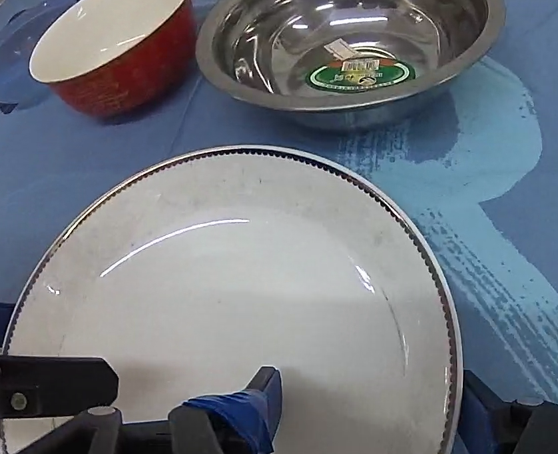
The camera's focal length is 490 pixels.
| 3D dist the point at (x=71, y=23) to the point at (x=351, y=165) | 21.5 cm |
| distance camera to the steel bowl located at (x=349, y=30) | 26.2 cm |
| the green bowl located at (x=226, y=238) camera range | No green bowl in view |
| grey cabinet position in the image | No grey cabinet visible |
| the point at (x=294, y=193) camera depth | 17.7 cm |
